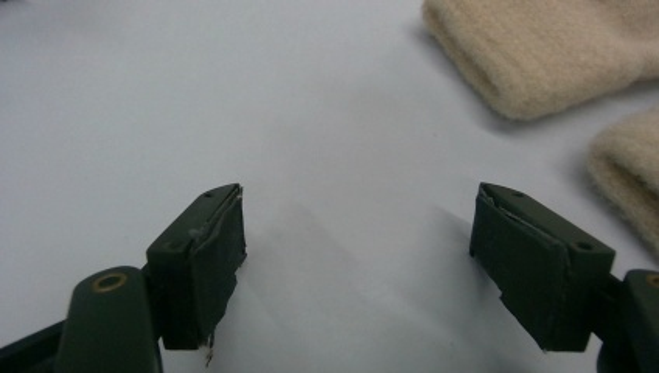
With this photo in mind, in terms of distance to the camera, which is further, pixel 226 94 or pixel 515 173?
pixel 226 94

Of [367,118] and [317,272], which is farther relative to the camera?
[367,118]

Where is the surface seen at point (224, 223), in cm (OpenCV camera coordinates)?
(-2.4, 0.9, 7.9)

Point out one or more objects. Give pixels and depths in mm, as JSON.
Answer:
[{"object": "cream gloves", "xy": [536, 53], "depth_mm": 123}]

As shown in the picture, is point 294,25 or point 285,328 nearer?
point 285,328

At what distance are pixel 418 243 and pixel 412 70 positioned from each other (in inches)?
3.13

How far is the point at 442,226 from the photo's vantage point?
0.11 m

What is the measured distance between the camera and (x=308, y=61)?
153 millimetres

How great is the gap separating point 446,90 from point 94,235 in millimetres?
144

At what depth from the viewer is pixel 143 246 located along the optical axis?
0.366 feet

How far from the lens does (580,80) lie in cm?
11.8

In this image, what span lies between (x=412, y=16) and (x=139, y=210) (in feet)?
0.49

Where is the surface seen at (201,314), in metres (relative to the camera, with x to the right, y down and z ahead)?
(-0.025, 0.026, 0.067)

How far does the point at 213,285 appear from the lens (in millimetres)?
73

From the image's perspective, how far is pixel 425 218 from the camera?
0.369 feet

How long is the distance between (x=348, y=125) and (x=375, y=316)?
0.235ft

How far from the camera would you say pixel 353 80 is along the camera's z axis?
0.479 feet

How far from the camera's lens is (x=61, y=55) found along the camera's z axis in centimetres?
16.4
